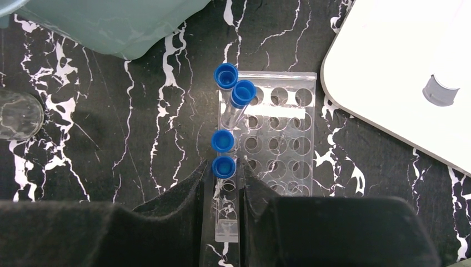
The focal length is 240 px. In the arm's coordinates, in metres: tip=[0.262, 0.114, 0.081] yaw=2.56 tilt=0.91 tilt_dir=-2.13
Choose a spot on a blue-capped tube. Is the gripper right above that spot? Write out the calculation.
Blue-capped tube: pixel (224, 166)
Going straight down, the gripper lands at: (223, 164)
Offset right in the picture ≈ 0.001 m
Offset up in the picture ≈ 0.000 m
Picture right, in the arm's axes = (cos(yaw), sin(yaw)) = (cos(2.56), sin(2.56)) = (-0.836, 0.549)
Picture up, in the arm's axes = (-sin(yaw), cos(yaw)) = (-0.549, -0.836)
Move = offset right · picture right + offset up · picture up = 0.001 · (-0.836, 0.549) + 0.000 · (-0.549, -0.836) = (-0.001, 0.001) m
Goal = tip + move = (0.262, 0.114) + (-0.001, 0.001) = (0.261, 0.115) m
Distance to move = √((-0.001)² + 0.001²) = 0.001 m
Lined up (within 0.02 m)? 0.001 < 0.02, so yes
